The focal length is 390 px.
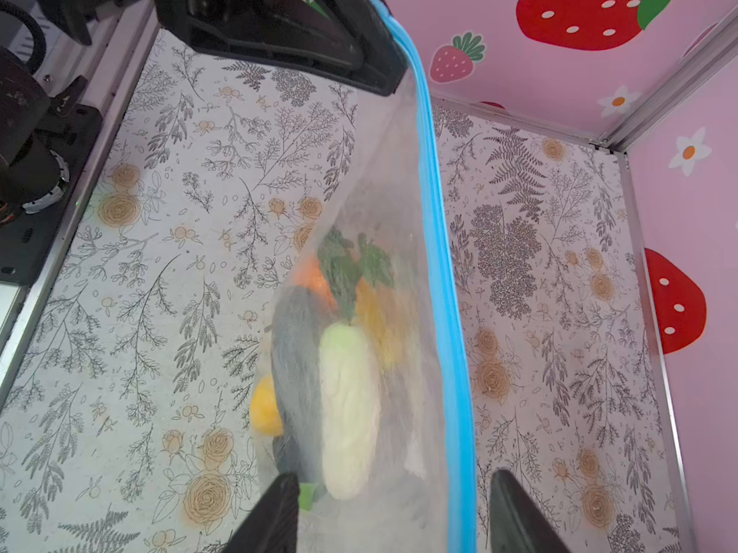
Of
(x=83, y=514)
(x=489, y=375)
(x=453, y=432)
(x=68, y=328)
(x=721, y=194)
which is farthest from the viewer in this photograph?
(x=721, y=194)

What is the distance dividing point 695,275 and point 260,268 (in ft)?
1.87

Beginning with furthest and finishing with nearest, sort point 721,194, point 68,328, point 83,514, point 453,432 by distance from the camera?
point 721,194 → point 68,328 → point 83,514 → point 453,432

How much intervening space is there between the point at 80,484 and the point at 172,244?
219 millimetres

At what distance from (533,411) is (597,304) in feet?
0.59

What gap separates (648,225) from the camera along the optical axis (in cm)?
59.4

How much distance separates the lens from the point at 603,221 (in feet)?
1.89

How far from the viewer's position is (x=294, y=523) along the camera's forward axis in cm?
9.2

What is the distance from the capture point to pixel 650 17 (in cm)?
49.6

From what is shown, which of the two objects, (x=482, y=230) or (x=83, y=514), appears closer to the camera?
(x=83, y=514)

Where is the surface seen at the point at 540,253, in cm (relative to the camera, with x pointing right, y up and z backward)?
(24.0, 3.0, -53.2)

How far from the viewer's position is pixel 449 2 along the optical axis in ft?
1.69

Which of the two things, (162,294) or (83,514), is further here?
(162,294)

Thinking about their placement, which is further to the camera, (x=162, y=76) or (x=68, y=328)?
(x=162, y=76)

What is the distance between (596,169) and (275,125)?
497 mm

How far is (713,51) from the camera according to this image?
19.46 inches

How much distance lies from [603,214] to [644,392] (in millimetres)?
248

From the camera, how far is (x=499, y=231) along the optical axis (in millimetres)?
531

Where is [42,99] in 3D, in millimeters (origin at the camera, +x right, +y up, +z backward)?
(-273, 140, -348)

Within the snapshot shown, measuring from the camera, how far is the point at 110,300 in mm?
410

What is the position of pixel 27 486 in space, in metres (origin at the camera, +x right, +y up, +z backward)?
(-0.284, -0.164, -0.349)

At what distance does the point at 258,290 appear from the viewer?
1.447 ft

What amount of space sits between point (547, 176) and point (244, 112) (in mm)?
441
